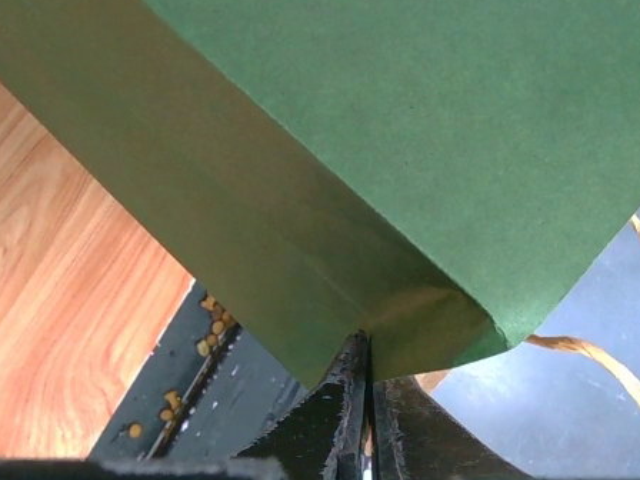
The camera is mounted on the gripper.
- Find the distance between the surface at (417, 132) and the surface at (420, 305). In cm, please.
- about 2.9 centimeters
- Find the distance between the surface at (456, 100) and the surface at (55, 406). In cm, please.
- about 25.4 centimeters
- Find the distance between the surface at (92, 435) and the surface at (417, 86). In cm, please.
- about 25.7 centimeters
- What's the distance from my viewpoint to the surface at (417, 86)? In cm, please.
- about 10.0 centimeters
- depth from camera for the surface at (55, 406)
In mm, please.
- about 286 millimeters
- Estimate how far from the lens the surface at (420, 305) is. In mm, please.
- about 103 millimeters
